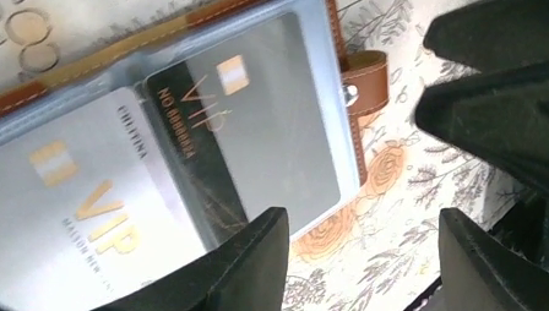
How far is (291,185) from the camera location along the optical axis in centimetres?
20.3

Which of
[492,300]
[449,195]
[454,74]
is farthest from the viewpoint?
[449,195]

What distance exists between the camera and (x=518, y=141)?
5.39 inches

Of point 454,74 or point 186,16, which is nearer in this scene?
point 186,16

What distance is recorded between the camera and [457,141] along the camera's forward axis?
0.471ft

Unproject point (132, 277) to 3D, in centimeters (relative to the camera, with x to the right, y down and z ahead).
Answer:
(-4.3, 3.9, 17.8)

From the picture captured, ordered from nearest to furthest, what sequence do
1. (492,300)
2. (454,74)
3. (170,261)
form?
(492,300) < (170,261) < (454,74)

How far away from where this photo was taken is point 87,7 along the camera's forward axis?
151 millimetres

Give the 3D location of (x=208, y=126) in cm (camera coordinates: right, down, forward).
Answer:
(-2.0, -0.9, 17.3)

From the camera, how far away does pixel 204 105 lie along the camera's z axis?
170mm

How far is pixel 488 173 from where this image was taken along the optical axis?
1.088 ft

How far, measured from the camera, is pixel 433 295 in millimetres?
343

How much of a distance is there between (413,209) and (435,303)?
96 mm

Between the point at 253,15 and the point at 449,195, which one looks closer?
the point at 253,15

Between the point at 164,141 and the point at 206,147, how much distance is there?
0.014 m

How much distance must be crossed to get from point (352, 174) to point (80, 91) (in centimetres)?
11.3

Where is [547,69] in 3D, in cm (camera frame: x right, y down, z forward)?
(6.9, -2.2, 12.3)

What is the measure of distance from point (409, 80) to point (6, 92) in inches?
6.52

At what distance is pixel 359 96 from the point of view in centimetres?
21.1

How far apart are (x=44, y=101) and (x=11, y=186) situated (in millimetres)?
23

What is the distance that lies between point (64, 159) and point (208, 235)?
2.27 inches

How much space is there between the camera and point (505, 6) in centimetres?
15.7

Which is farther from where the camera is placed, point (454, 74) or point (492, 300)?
point (454, 74)
